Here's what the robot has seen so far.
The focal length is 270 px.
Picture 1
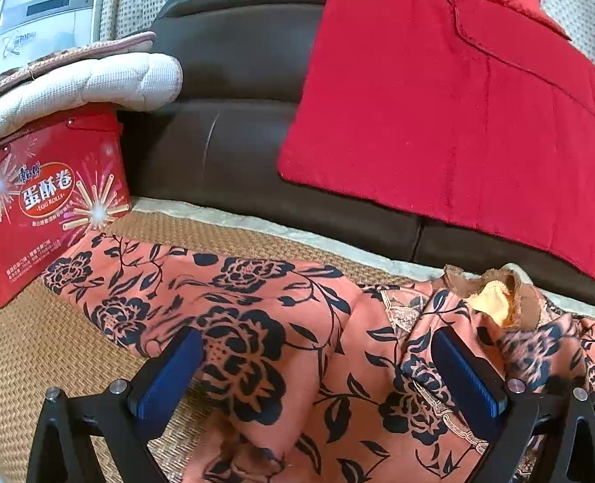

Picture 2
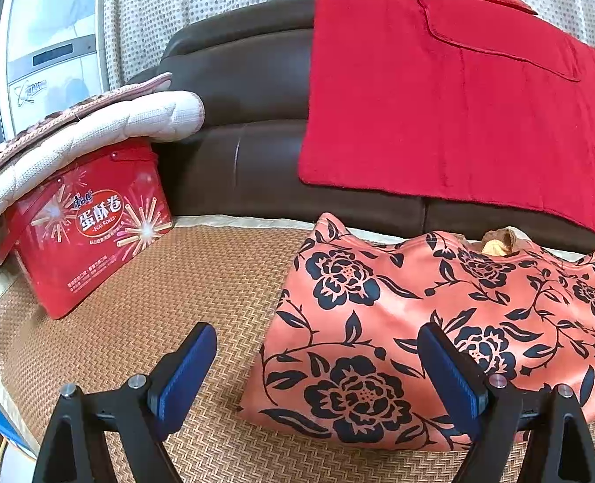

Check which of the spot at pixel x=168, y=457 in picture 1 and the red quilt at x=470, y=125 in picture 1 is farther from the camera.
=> the red quilt at x=470, y=125 in picture 1
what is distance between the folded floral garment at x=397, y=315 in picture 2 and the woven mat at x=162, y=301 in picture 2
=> 27.3 centimeters
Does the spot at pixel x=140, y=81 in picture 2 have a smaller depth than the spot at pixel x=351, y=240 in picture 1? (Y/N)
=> N
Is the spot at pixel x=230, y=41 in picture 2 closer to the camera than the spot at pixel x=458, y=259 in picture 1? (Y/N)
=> N
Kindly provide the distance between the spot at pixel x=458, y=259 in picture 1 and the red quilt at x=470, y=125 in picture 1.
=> 21.3 centimeters
